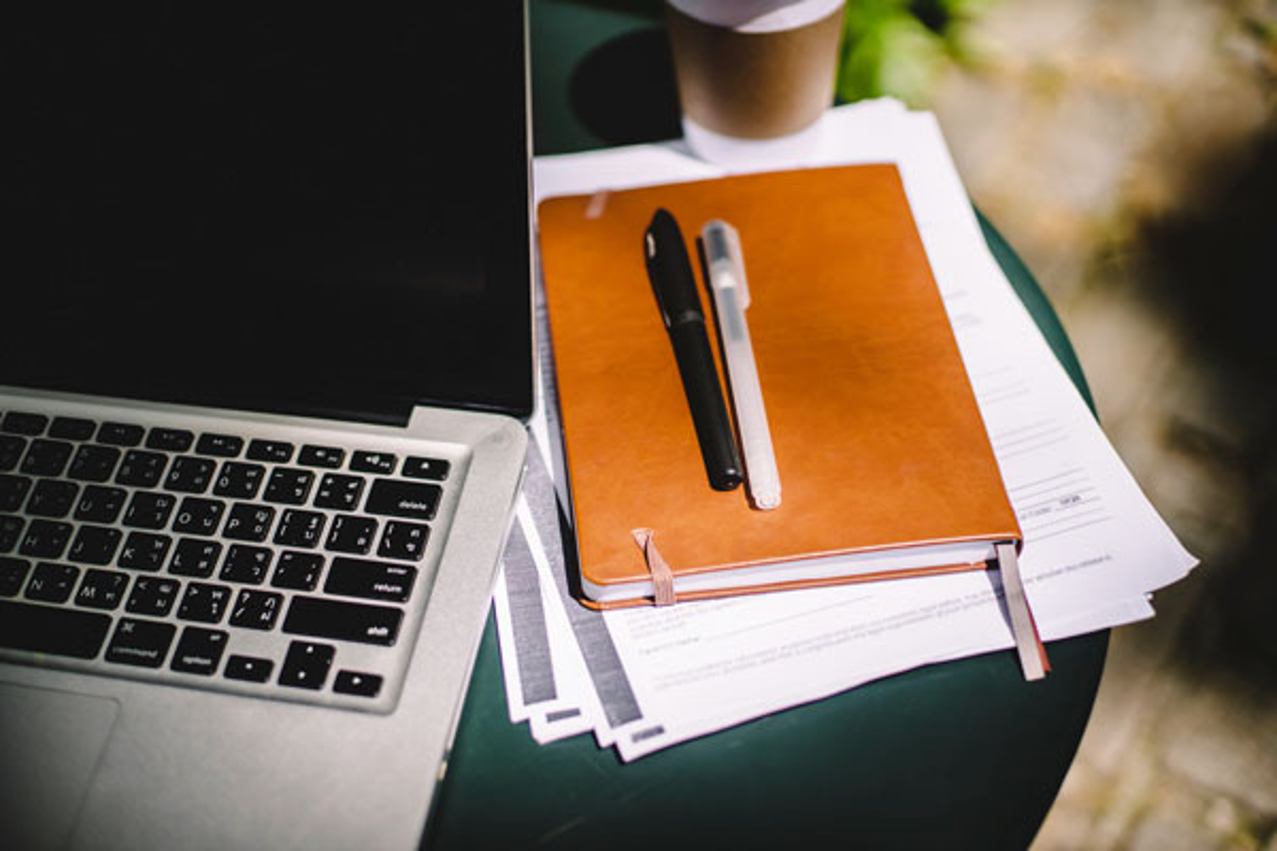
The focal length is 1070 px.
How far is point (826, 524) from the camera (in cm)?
38.5
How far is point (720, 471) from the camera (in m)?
0.388
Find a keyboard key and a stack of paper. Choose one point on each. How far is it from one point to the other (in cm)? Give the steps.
Keyboard key: pixel (343, 620), depth ≈ 35.8 cm
Stack of paper: pixel (871, 618), depth ≈ 38.7 cm
Offset in the image plane ≈ 18.3 cm
Depth offset = 38.7 - 35.8 = 2.9 cm
Straight-line distance = √(offset in the image plane² + depth offset²) = √(18.3² + 2.9²) = 18.5 cm
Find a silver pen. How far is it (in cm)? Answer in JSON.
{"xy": [741, 360], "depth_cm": 41.4}
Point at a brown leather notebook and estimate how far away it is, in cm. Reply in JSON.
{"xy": [816, 392], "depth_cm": 41.5}
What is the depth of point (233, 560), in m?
0.369
